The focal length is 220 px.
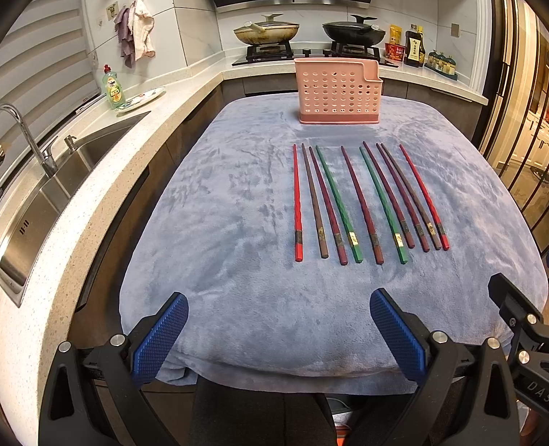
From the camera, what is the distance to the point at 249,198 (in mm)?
317

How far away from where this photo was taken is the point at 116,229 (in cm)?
29.1

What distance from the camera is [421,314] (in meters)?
0.179

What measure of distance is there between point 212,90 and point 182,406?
1.012 meters

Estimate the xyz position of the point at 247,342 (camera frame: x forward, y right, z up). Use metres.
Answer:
(0.192, -0.026, -0.115)

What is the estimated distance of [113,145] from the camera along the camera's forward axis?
38.4 cm

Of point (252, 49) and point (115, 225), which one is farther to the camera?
point (252, 49)

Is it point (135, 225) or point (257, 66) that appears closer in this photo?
point (135, 225)

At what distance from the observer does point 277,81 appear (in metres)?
0.778

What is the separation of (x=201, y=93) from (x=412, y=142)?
59.9 centimetres

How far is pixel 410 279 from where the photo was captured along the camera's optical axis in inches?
8.13

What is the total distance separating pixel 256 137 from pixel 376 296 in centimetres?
40.8

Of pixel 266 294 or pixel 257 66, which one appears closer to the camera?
pixel 266 294

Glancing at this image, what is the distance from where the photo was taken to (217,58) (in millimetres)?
987

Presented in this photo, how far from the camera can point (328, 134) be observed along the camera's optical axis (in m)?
0.414

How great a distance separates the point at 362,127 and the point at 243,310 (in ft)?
1.405

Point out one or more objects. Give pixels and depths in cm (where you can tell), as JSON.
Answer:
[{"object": "sink", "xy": [41, 205]}, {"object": "pink perforated utensil holder", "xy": [338, 91], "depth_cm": 38.7}, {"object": "blue fleece cloth", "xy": [222, 226], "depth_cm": 28.9}]

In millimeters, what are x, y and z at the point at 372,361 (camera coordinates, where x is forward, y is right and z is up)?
(163, 92, -129)
